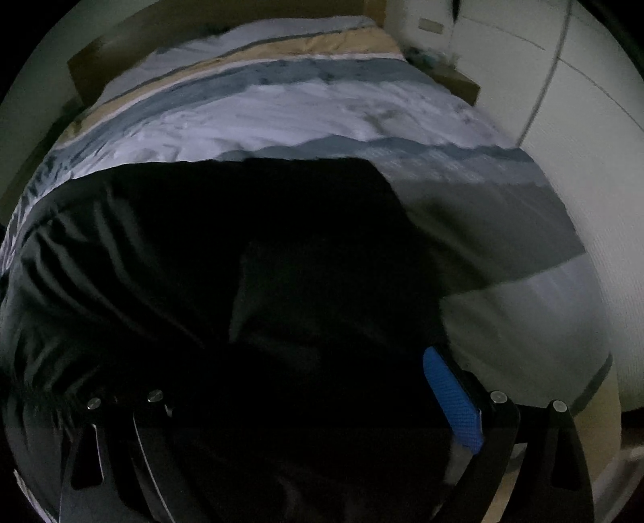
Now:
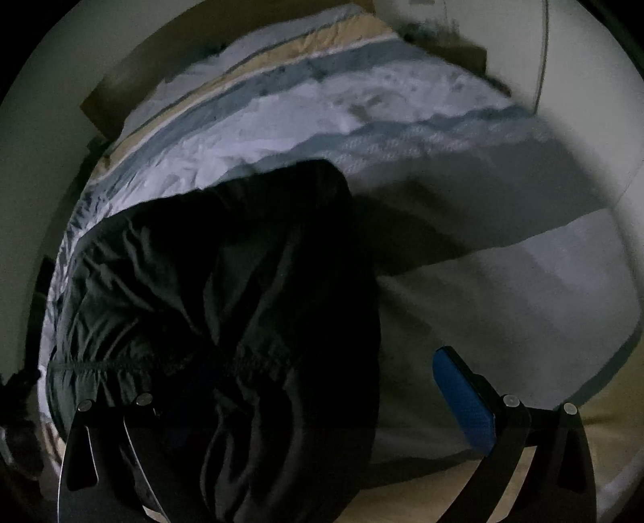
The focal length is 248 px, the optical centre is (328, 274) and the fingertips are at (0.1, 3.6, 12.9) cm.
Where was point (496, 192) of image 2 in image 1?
[507, 229]
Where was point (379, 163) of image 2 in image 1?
[404, 180]
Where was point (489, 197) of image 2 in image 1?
[502, 233]
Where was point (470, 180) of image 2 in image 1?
[486, 214]
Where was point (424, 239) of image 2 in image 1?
[451, 266]
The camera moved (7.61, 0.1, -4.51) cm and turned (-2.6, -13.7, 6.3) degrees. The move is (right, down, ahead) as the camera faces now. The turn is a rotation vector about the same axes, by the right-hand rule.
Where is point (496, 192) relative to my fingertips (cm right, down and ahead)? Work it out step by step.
Match in image 1: (507, 229)
Lens distortion: too large to triangulate
Depth by eye: about 23.9 cm
Right of the camera: about 20.5 cm
Down from the camera: about -9.9 cm
Offset = (right, down, depth) - fingertips = (20.5, -9.9, 23.9) - (0.1, 3.6, 12.9) = (20.4, -13.5, 11.0) cm
If I closed now, would that point be between the fingertips? no
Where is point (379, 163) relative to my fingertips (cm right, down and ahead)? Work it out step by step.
Match in image 1: (404, 180)
Lens distortion: small
Corrected for the turn = (404, 180) rotated by (2.6, 13.7, -6.3) degrees = (464, 143)
Shift in x = 464 - 379 = 85 px
Pixels from centre = 464 - 328 = 136 px
Depth = (focal length * move right - pixels from centre * move ahead) / shift = (248 * 7.61 - 136 * (-4.51)) / 85 = (1887.28 - (-613.36)) / 85 = 2500.64 / 85 = 29.4 cm
Right of the camera: about 6.7 cm
Down from the camera: about -14.4 cm
Offset = (right, down, depth) - fingertips = (6.7, -14.4, 29.4) - (0.1, 3.6, 12.9) = (6.6, -18.0, 16.5) cm
If I closed now, would that point be between the fingertips? no
